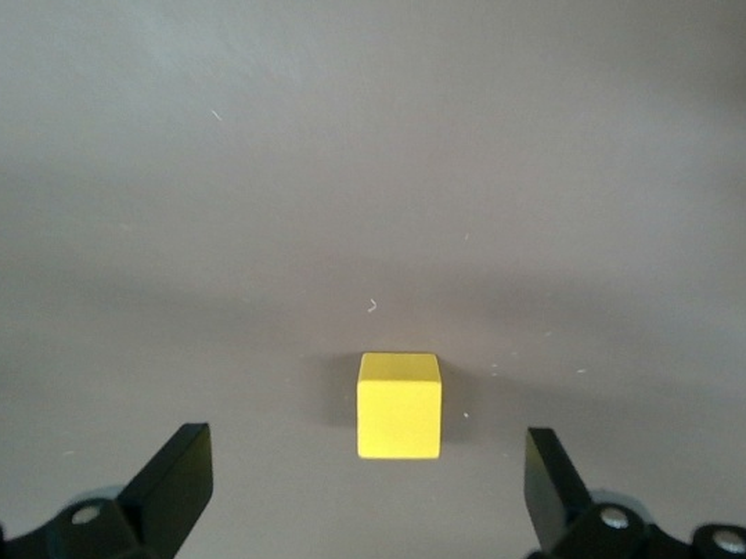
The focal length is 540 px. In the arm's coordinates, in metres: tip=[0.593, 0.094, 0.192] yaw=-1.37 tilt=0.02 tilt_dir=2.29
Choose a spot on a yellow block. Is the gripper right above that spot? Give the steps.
Yellow block: pixel (400, 382)
Where the gripper would land: (395, 298)
Error right in the picture ≈ 0.005 m
Error up in the picture ≈ -0.043 m
Picture right, in the arm's axes = (cos(yaw), sin(yaw)) = (cos(-1.37), sin(-1.37)) = (0.199, -0.980)
Picture up, in the arm's axes = (-sin(yaw), cos(yaw)) = (0.980, 0.199)
Move = error right * picture right + error up * picture up = 0.005 * (0.199, -0.980) + (-0.043) * (0.980, 0.199) = (-0.041, -0.013) m
Goal = tip + move = (0.593, 0.094) + (-0.041, -0.013) = (0.552, 0.081) m
Length of the move = sqrt((-0.041)^2 + (-0.013)^2) = 0.043 m
Lined up (within 0.02 m)? 0.043 >= 0.02, so no
